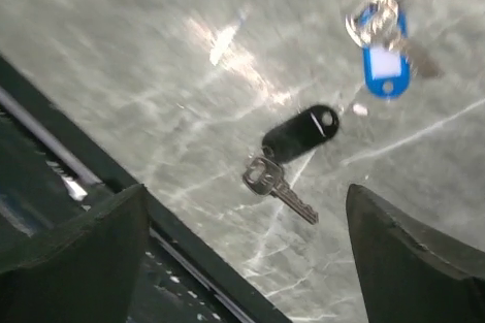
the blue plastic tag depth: 20.9 centimetres
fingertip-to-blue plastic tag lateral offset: Right: 7.0 centimetres
